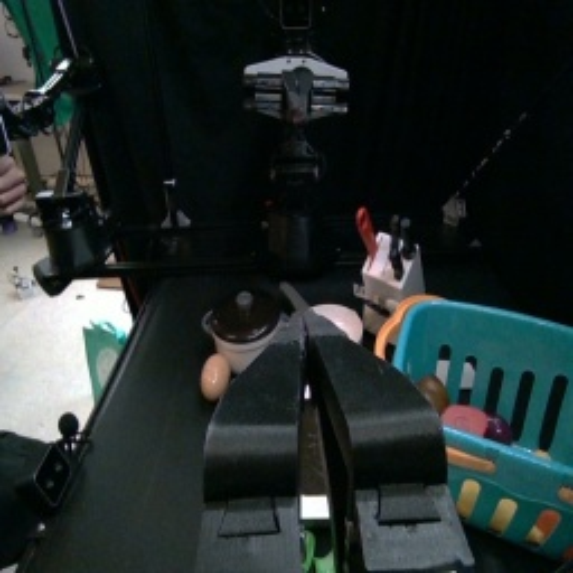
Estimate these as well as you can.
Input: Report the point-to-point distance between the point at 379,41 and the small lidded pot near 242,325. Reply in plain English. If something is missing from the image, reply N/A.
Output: roughly 0.581 meters
